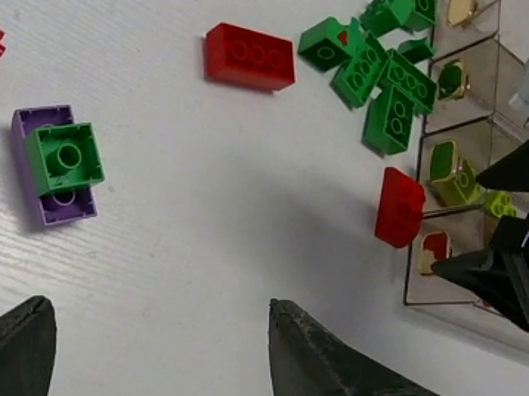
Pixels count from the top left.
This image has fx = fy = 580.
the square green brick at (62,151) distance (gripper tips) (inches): 7
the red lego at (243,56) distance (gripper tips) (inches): 11
